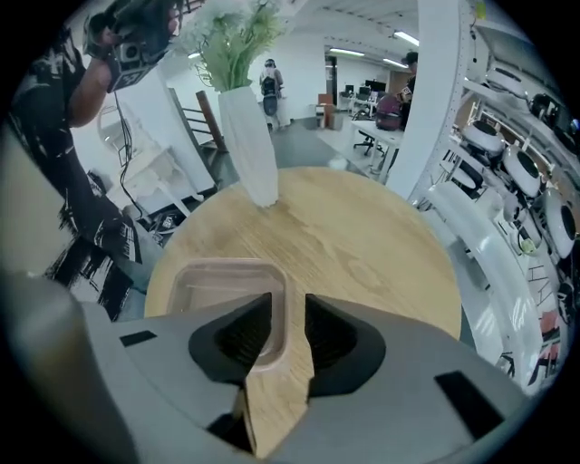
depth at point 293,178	32.2 centimetres
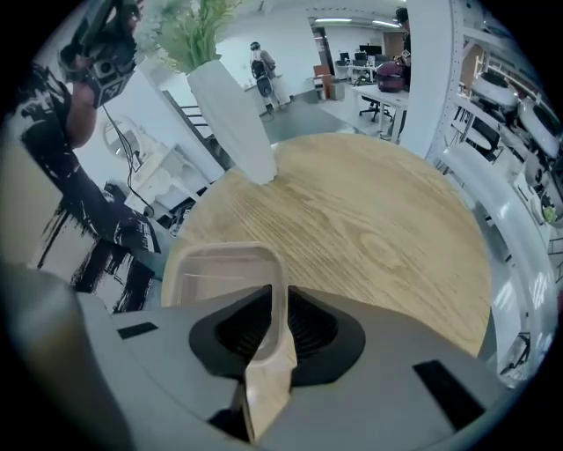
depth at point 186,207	140.9 centimetres
